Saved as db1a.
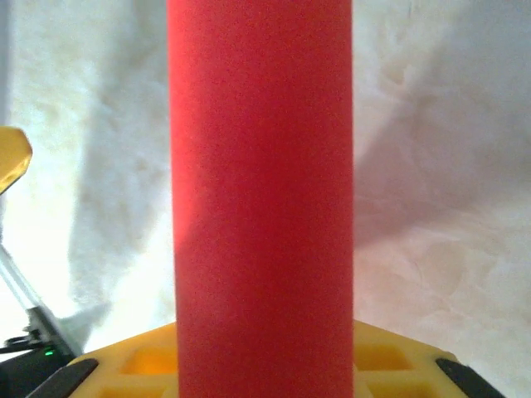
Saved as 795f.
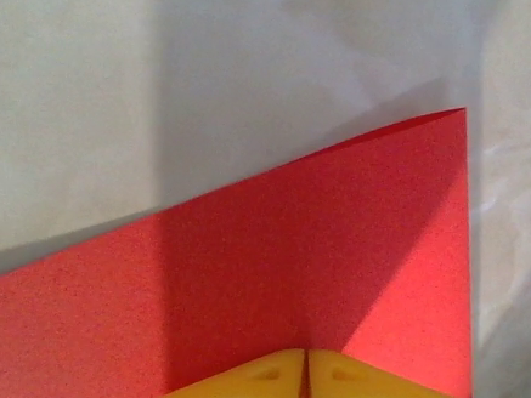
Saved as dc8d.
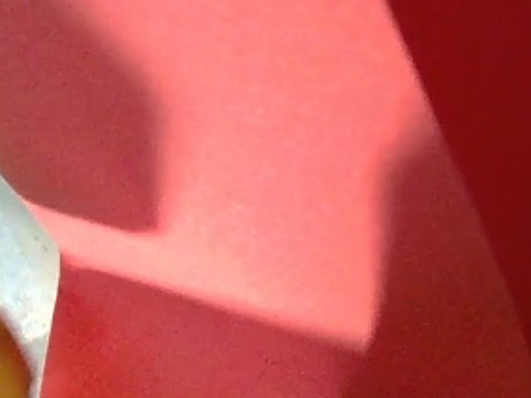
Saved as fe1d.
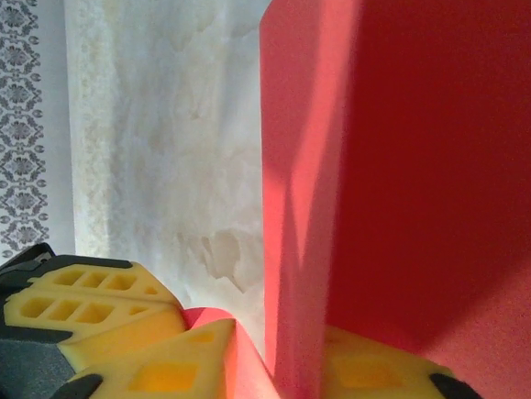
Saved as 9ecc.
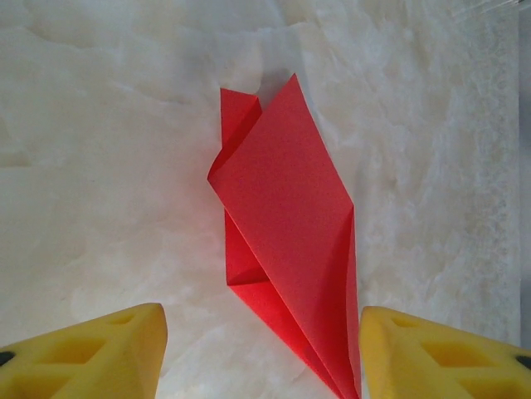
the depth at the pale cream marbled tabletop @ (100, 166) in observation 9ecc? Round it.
From where the picture was taken, the pale cream marbled tabletop @ (100, 166) in observation 9ecc is about 0.12 metres away.
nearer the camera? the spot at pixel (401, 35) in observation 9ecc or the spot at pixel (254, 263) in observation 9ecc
Out of the spot at pixel (401, 35) in observation 9ecc and the spot at pixel (254, 263) in observation 9ecc, closest to the camera is the spot at pixel (254, 263) in observation 9ecc.
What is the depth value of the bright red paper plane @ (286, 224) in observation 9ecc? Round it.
The depth of the bright red paper plane @ (286, 224) in observation 9ecc is 0.17 metres.
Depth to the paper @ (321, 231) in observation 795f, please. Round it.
From the lens, the paper @ (321, 231) in observation 795f is about 0.08 metres away.
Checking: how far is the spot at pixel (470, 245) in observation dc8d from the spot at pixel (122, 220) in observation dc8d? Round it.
The direct distance between the spot at pixel (470, 245) in observation dc8d and the spot at pixel (122, 220) in observation dc8d works out to 0.06 metres.
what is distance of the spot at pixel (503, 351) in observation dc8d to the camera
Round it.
Judging by eye, the spot at pixel (503, 351) in observation dc8d is 0.07 metres from the camera.
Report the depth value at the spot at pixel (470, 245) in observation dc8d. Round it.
The spot at pixel (470, 245) in observation dc8d appears at a camera distance of 0.07 metres.
